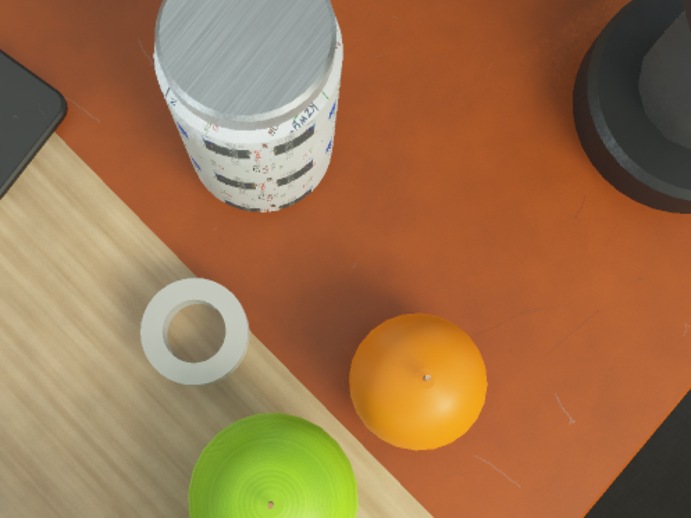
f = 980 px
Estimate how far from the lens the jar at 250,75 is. 0.370 m
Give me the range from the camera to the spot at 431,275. 0.516 m
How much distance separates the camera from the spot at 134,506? 0.488 m
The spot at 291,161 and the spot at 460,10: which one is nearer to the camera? The spot at 291,161
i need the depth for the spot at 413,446 0.460 m
